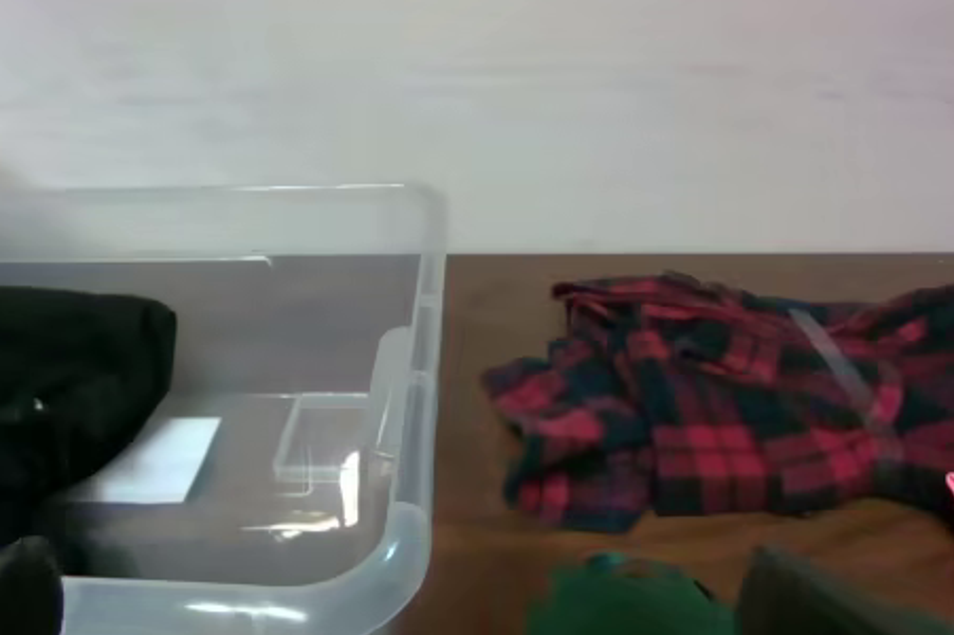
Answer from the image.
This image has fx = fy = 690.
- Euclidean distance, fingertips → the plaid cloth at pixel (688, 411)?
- ~0.281 metres.
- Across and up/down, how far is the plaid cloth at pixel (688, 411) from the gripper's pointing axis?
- 0.141 metres right / 0.098 metres down.
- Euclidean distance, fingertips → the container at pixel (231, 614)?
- ~0.050 metres.
